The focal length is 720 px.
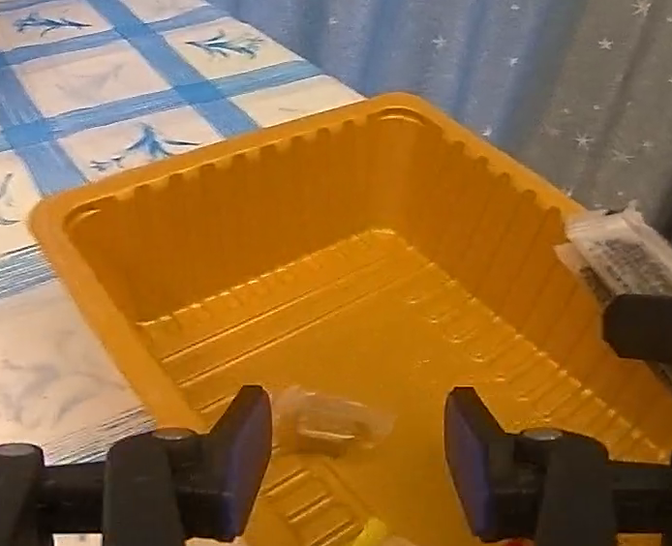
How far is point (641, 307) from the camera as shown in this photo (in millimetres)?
193

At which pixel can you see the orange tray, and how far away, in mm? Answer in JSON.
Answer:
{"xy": [149, 221], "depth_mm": 296}

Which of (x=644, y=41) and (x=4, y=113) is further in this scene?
(x=644, y=41)

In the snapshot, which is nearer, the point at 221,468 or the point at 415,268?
the point at 221,468

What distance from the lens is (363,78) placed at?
870mm

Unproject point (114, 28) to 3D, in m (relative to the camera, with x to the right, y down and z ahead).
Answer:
(-0.174, -0.188, 0.525)

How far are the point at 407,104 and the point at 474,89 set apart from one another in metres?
0.69

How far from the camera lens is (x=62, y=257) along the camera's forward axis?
249mm

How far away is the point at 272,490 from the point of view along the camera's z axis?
0.866 feet

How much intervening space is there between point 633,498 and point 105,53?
1.606 ft

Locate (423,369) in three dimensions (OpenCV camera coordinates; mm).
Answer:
(39, 43, 323)

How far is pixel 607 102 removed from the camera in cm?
112.4

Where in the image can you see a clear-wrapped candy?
(328, 416)

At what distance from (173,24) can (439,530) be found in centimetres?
43.6

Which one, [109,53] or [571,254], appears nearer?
[571,254]

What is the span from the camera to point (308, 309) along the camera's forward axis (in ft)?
1.11

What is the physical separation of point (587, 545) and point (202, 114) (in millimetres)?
411

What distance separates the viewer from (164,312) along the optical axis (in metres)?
0.32

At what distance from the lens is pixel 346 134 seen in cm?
35.1
